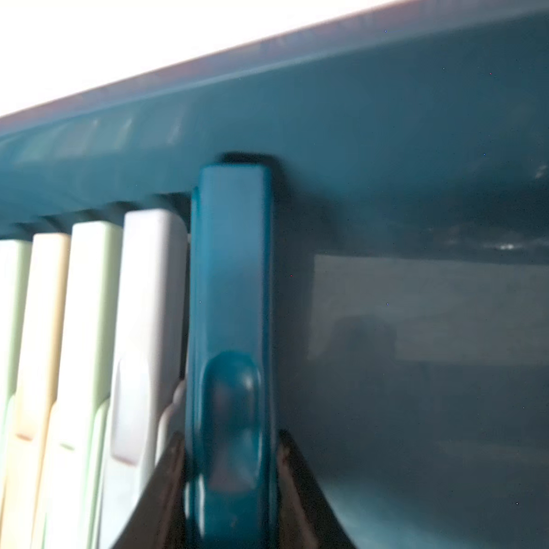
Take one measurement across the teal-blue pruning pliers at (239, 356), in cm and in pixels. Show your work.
Actual span ~ 2.2 cm
Opposite edges: (187, 357), (271, 356)
Apparent span = sqrt((271 - 187)**2 + (357 - 356)**2) = 84 px
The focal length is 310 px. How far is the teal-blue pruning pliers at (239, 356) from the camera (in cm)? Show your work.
Depth = focal length * actual span / apparent span = 310 * 2.2 / 84 = 8.1 cm
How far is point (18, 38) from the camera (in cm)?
24.9
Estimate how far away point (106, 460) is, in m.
0.113
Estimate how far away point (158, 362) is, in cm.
10.9
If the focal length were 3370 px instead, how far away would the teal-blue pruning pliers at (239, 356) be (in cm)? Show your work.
Depth = focal length * actual span / apparent span = 3370 * 2.2 / 84 = 88.3 cm
